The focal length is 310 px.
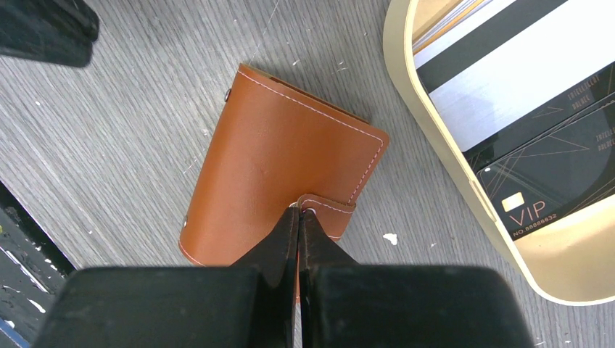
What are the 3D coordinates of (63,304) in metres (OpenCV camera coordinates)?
(-0.025, 0.013, 0.032)

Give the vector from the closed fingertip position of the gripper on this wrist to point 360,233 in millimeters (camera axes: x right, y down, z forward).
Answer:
(38, 16, 40)

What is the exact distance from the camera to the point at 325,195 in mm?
151

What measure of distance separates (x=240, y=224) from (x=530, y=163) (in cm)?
15.2

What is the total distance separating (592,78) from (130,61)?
218 mm

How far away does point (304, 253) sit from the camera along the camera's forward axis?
91 mm

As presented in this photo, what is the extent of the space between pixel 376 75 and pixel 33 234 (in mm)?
217

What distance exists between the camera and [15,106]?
6.11 inches

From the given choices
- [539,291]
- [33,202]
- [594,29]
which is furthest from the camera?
[33,202]

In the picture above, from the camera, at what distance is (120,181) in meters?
0.173

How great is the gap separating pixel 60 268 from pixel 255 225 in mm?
140

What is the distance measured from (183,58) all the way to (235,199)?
7.2cm

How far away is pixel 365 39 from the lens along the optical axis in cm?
14.8

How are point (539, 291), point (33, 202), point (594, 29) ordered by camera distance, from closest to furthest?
point (594, 29)
point (539, 291)
point (33, 202)

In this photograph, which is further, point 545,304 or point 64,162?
point 545,304

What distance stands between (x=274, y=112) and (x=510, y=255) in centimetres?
13.1

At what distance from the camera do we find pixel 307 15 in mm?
143

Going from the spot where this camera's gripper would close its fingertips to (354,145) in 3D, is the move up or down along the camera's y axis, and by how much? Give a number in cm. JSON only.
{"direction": "up", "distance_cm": 3.3}

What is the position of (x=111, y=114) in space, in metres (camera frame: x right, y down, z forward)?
(-0.098, -0.032, 0.158)

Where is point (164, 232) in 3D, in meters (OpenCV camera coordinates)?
(-0.083, 0.032, 0.186)

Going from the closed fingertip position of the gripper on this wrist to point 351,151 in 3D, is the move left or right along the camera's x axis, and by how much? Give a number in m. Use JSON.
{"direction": "right", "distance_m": 0.025}

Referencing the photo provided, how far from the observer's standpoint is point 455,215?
0.611 feet

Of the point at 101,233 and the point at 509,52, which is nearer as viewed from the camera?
the point at 509,52

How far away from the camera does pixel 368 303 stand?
3.2 cm

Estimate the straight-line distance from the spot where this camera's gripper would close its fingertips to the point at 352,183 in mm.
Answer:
30

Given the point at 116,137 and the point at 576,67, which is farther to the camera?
the point at 116,137

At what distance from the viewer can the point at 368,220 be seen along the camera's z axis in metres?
0.186
